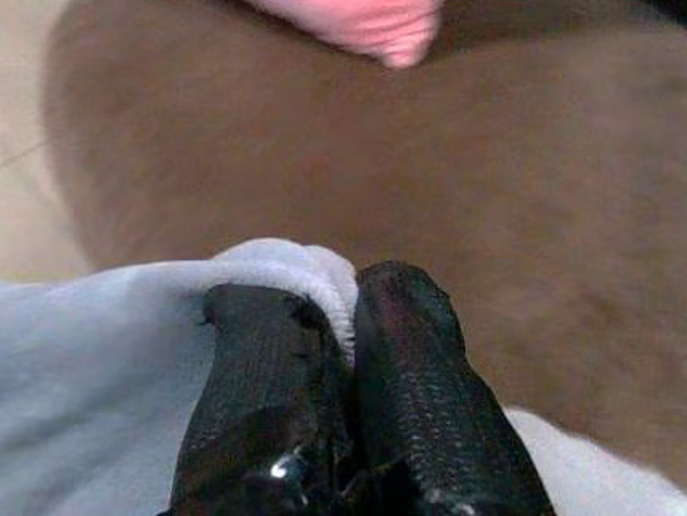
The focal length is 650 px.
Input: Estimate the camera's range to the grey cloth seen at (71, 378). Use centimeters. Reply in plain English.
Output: 11.0 cm from the camera.
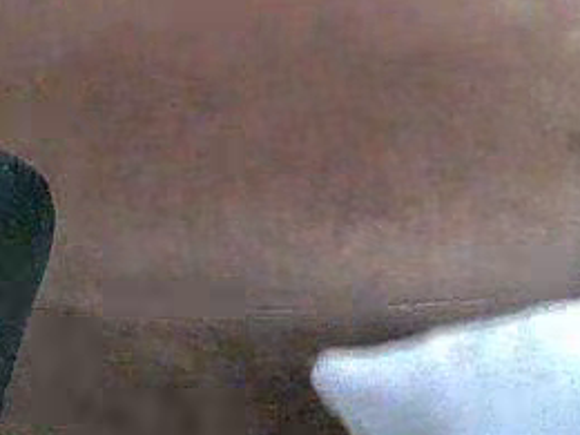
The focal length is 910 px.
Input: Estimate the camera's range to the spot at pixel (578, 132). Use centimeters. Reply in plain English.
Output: 43.1 cm from the camera.
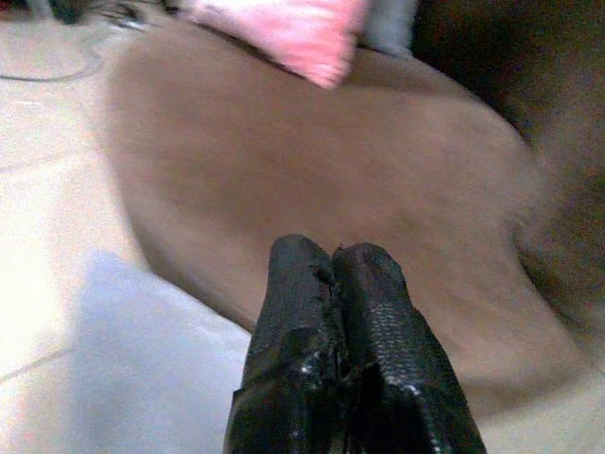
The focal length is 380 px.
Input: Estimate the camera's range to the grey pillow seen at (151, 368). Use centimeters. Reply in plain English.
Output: 26.6 cm from the camera.
